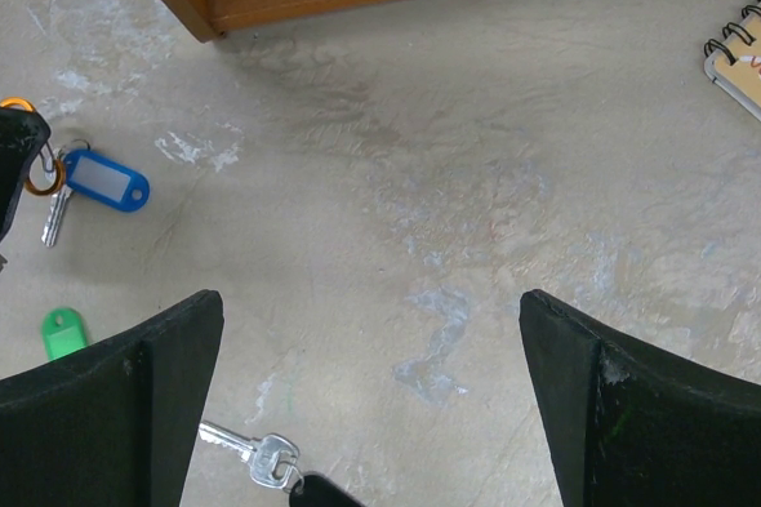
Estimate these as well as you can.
Prompt: What is the current distance between the fingertips and the green tag? Roughly is fine.
Response: Roughly 199mm

Prompt: Is the black-tagged key inside 100mm of the manipulator's finger tips? (yes/no)
Response: No

